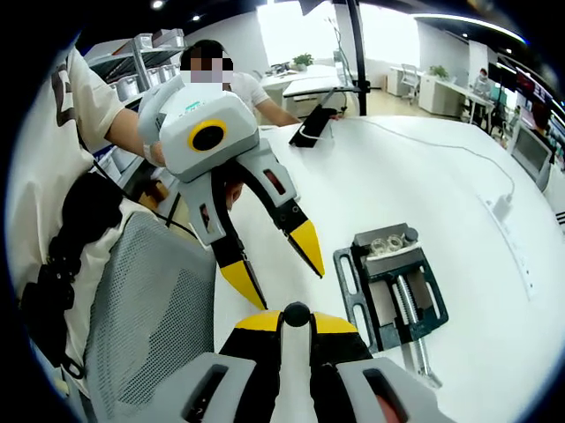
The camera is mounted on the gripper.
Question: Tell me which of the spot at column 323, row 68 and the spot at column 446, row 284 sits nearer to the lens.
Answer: The spot at column 446, row 284

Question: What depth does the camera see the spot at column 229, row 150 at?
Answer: 13.1 centimeters

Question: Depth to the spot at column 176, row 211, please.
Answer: 163.5 centimeters

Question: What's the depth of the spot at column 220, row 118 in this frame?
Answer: 9.8 centimeters

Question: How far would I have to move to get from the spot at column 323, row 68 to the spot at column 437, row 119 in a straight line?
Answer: 297.8 centimeters

